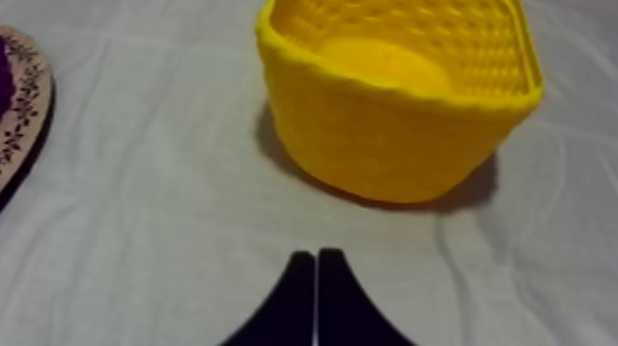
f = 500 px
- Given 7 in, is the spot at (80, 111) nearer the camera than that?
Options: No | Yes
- No
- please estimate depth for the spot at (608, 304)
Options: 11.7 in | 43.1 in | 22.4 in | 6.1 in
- 11.7 in
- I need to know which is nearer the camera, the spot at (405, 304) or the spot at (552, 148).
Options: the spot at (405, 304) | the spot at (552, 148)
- the spot at (405, 304)
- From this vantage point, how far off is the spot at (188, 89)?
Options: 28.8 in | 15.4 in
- 15.4 in
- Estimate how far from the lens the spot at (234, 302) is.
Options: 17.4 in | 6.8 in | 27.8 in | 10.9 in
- 10.9 in
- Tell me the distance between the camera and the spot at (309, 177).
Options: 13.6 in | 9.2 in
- 13.6 in
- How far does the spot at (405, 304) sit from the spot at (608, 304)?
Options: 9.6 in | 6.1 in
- 6.1 in
